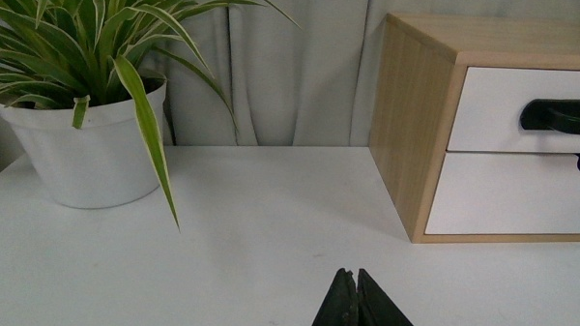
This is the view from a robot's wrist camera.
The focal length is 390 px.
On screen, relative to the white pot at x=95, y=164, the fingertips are lower.
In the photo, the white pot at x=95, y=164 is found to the left of the gripper.
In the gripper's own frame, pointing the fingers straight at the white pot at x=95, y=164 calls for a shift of 250 millimeters left and 106 millimeters down.
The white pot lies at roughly 431 millimeters from the camera.
